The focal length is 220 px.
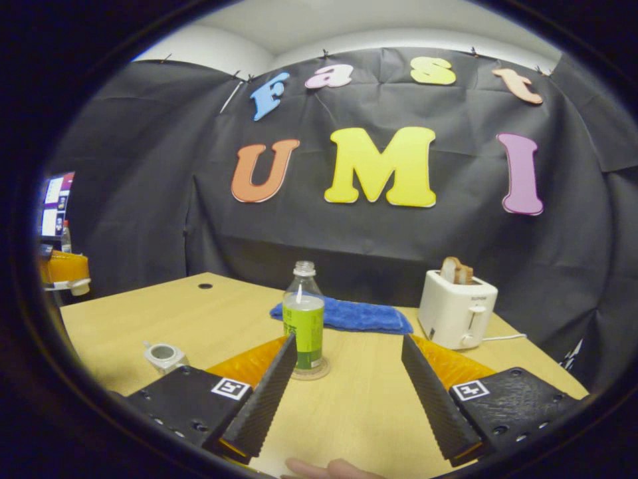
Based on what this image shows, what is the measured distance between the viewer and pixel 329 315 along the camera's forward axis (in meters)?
0.509

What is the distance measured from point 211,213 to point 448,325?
1.097 metres

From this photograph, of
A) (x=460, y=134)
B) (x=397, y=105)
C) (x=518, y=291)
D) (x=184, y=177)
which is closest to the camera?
(x=518, y=291)

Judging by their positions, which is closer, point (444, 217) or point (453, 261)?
point (453, 261)

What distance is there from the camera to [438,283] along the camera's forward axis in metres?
0.405

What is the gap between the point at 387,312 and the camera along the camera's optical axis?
52.2cm

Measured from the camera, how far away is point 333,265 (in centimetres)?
69.4

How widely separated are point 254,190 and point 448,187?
74.9cm

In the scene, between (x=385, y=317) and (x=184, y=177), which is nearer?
(x=385, y=317)

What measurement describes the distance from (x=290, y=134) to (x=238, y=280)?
2.480 feet

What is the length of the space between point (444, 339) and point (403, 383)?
14.9 cm

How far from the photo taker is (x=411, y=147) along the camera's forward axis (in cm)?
58.7

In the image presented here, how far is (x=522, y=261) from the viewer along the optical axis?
1.352ft

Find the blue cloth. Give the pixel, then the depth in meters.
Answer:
(351, 319), 0.499 meters

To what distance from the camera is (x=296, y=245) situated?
0.757m

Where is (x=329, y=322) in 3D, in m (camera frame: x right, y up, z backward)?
(0.021, -0.227, -0.482)

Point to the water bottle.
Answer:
[303, 319]

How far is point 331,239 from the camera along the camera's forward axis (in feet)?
2.287

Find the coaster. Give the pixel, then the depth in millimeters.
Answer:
[311, 372], 281 millimeters

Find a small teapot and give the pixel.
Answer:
[163, 354]

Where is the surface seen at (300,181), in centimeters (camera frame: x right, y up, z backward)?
(-7.6, 24.2, -77.2)
